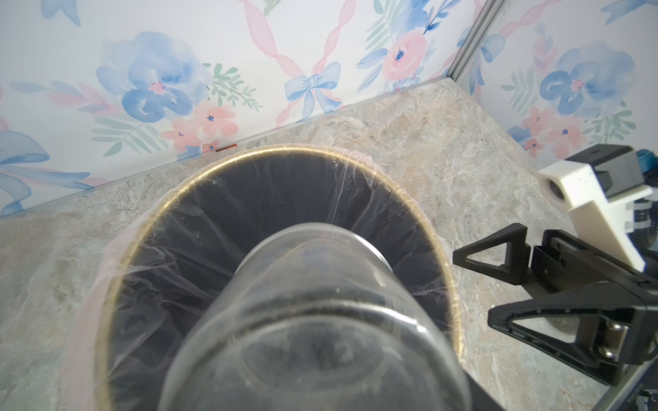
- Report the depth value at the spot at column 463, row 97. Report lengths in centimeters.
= 67.2
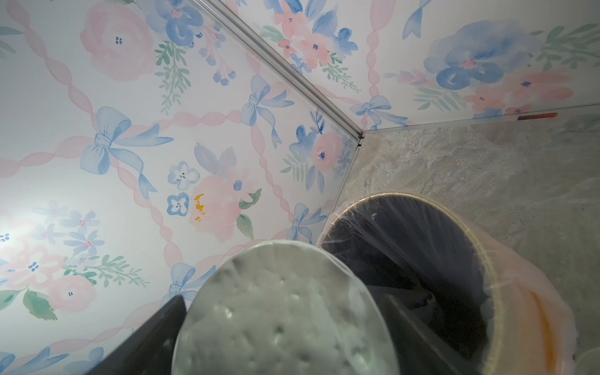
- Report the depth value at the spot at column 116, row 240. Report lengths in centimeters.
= 50.5
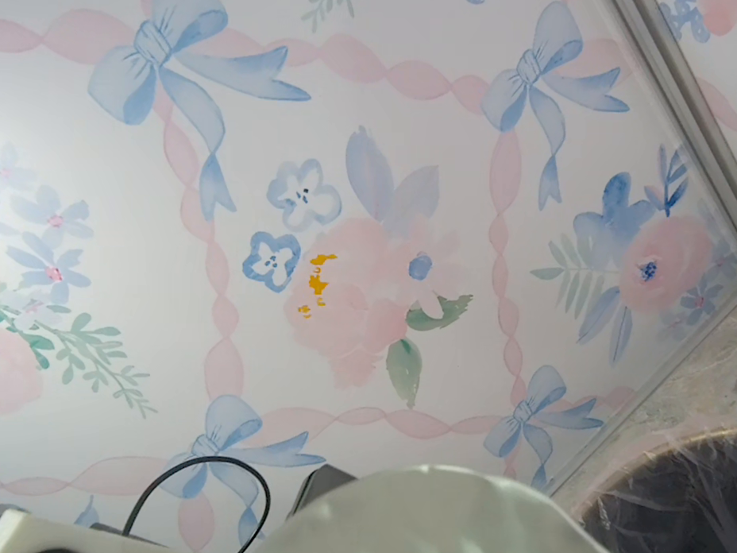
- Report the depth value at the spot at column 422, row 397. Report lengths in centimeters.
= 67.2
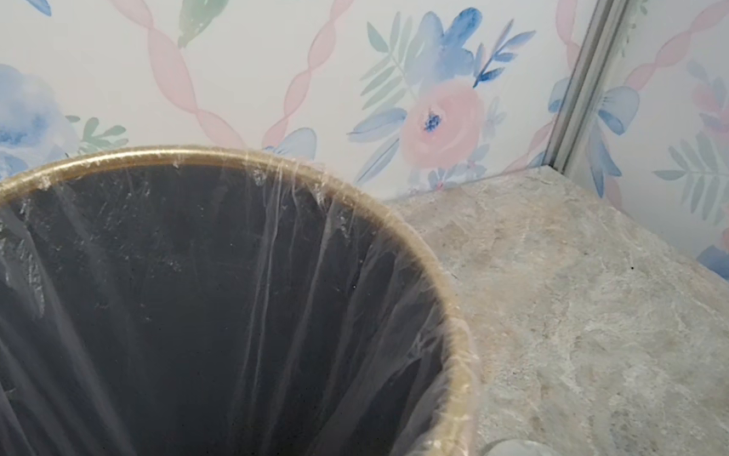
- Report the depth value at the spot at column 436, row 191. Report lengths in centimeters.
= 82.2
